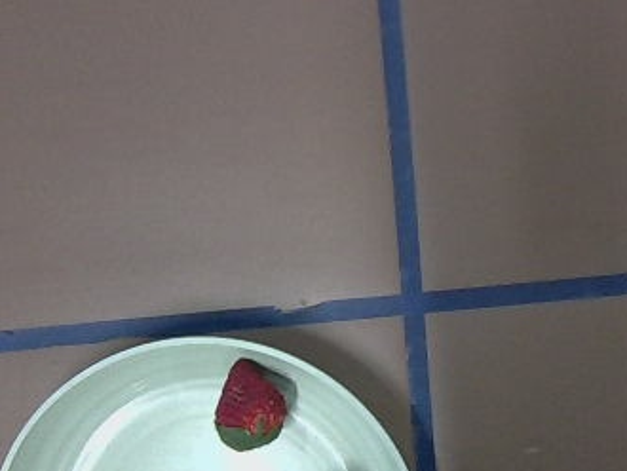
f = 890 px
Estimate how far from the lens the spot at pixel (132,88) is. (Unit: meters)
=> approx. 0.411m
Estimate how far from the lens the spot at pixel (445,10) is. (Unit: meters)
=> approx. 0.387m
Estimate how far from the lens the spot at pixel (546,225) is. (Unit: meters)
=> approx. 0.386m
